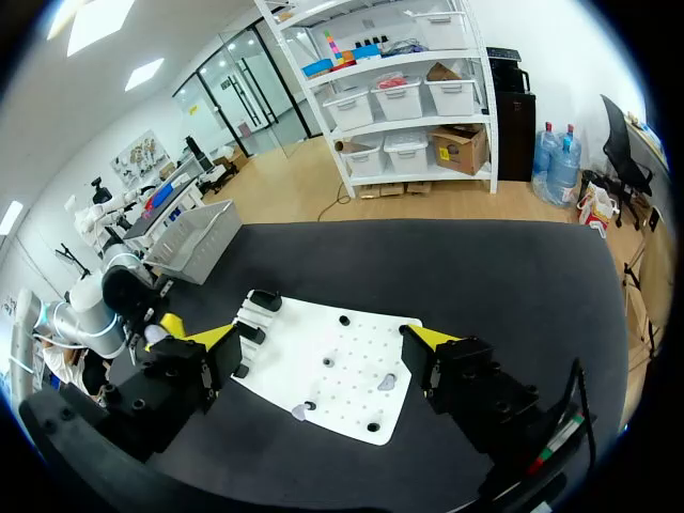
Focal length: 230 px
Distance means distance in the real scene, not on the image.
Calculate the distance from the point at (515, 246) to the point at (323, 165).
About 249.6 centimetres.
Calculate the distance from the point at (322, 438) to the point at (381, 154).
About 165.7 centimetres.
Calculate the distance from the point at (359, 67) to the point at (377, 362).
About 143.6 centimetres.
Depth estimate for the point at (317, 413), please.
About 21.6 centimetres.
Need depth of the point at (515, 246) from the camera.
About 25.4 centimetres.
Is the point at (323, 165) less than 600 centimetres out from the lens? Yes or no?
Yes.
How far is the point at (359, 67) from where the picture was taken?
About 100.9 centimetres.
